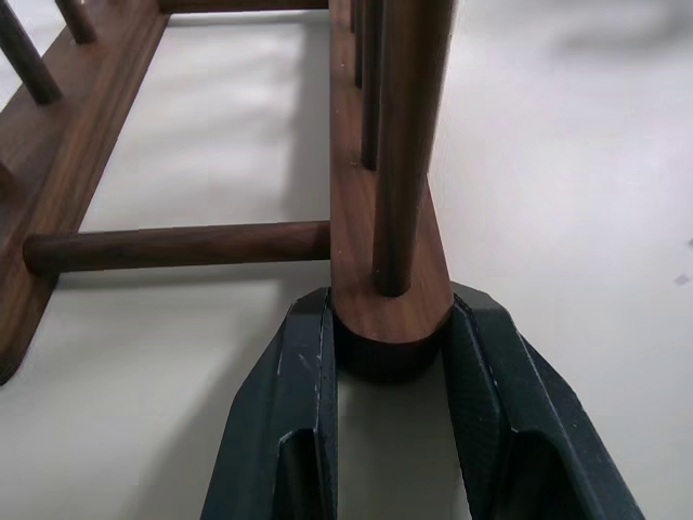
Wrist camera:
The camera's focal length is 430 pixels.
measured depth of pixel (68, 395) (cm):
10
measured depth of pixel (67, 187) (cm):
12
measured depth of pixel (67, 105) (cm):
13
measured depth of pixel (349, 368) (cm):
10
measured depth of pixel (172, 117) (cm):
17
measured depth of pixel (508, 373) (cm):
7
